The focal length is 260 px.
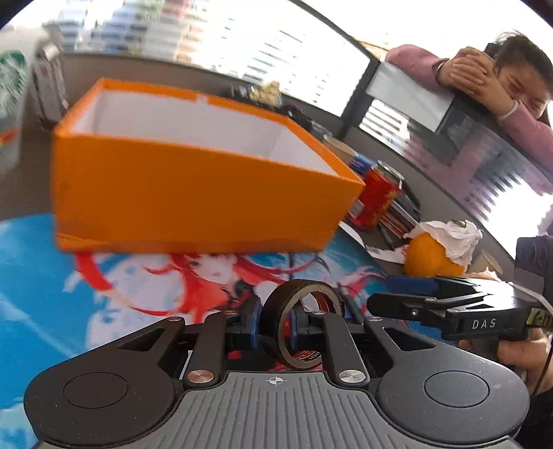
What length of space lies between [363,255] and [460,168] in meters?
0.382

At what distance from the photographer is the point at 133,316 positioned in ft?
0.519

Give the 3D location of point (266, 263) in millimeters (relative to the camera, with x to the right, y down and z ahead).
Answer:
(-11, 26, 266)

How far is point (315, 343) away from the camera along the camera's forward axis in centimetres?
9.6

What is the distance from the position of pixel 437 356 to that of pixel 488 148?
0.619 meters

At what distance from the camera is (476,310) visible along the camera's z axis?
4.99 inches

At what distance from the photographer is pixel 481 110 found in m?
0.406

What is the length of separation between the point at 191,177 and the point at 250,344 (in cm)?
12.3

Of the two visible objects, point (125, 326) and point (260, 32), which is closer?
point (125, 326)

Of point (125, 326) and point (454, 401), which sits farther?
point (125, 326)

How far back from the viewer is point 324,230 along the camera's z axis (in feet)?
0.946

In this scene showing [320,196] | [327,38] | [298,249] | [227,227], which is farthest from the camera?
[327,38]

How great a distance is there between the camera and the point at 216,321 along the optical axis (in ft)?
0.298

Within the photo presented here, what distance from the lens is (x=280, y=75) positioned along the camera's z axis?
1.610 ft

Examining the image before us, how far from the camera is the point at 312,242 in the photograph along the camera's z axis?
29.6cm

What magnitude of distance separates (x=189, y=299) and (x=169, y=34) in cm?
42.7

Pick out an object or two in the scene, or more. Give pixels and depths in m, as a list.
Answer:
- printed anime desk mat (103, 276): 0.167 m
- box (194, 193): 0.180 m

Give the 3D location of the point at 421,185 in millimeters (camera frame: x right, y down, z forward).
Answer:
(361, -134, 566)
